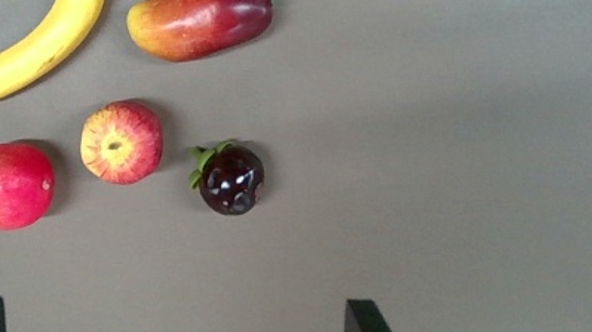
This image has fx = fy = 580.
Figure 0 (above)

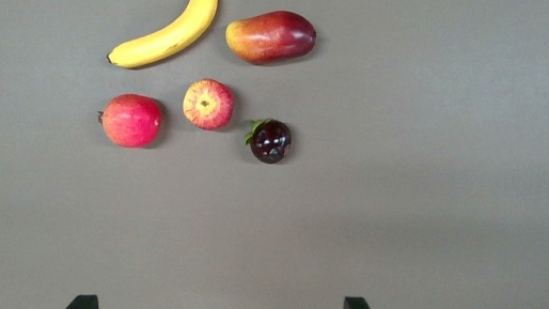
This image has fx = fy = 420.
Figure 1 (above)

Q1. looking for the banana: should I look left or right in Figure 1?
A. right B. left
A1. B

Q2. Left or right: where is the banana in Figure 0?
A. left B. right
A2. A

